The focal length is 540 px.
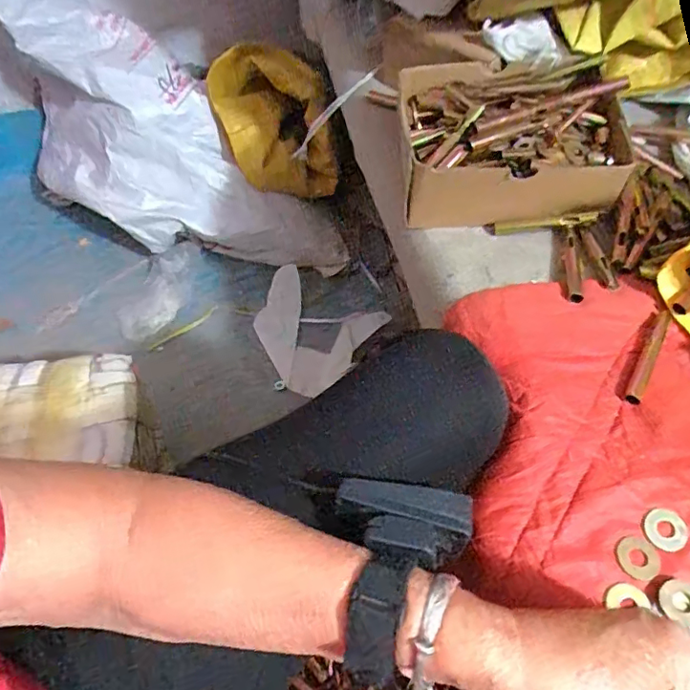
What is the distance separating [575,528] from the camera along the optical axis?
1.071 feet

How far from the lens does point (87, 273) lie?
3.648 feet

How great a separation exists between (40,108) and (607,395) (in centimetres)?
111.4

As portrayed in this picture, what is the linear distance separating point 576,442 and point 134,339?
2.666 ft

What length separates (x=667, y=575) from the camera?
0.308 metres

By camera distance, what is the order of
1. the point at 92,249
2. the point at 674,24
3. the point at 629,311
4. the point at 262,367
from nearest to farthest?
the point at 629,311 → the point at 674,24 → the point at 262,367 → the point at 92,249

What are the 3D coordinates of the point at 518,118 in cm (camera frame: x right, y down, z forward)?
(15.0, -19.6, 46.2)

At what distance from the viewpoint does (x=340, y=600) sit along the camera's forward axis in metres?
0.248

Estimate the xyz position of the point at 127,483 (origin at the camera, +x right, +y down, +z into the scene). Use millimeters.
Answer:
(-111, 71, 277)

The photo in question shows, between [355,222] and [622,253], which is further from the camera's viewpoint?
[355,222]

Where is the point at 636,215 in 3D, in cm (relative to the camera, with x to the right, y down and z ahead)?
(25.3, -11.2, 46.1)

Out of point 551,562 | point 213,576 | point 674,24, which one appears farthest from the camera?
point 674,24

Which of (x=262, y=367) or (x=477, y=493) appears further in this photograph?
(x=262, y=367)

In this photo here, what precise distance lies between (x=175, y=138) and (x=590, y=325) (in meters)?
0.773

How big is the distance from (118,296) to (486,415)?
0.859m

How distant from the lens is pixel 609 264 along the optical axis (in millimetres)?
444

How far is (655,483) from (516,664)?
17.8cm

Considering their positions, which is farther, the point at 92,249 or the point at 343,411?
the point at 92,249

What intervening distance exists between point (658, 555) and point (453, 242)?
28.7 centimetres

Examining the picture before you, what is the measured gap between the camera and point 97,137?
0.901 m

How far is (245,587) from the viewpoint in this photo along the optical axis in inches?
9.88

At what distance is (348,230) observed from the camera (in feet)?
3.278

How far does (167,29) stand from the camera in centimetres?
90.5
